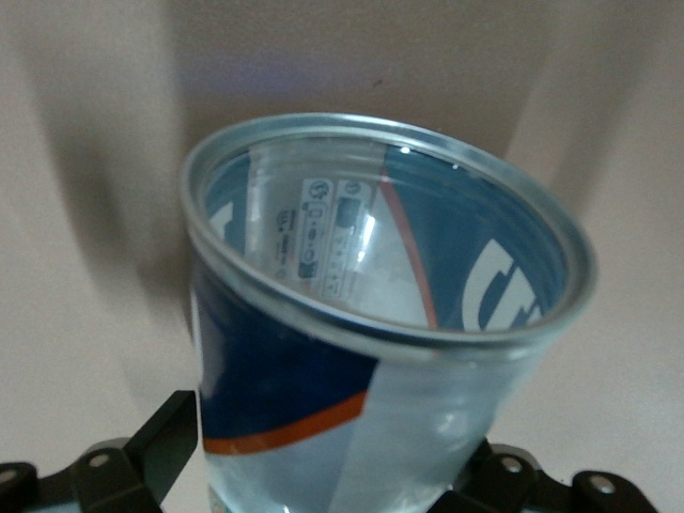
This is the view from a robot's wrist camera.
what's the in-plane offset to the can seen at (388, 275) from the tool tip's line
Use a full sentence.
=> To center the can seen at (388, 275) on the tool axis, the gripper moves 24 mm to the right and 60 mm up.
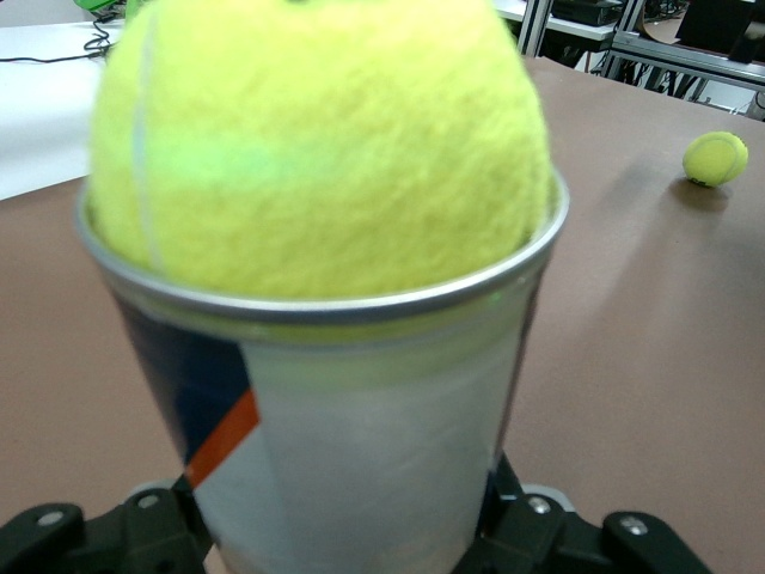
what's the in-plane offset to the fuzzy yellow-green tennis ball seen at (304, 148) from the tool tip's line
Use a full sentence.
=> To center the fuzzy yellow-green tennis ball seen at (304, 148) on the tool axis, the gripper moves 1 mm to the left and 90 mm up.
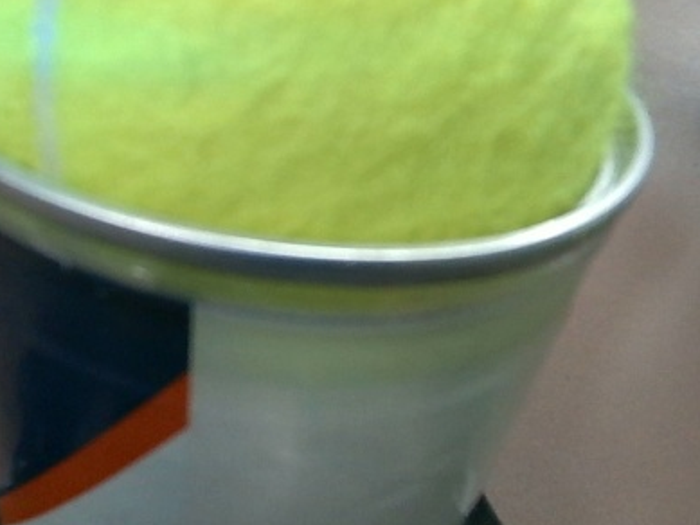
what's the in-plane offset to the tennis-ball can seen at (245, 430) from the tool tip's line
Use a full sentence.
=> To center the tennis-ball can seen at (245, 430) on the tool axis, the gripper moves 7 mm to the right and 48 mm up.
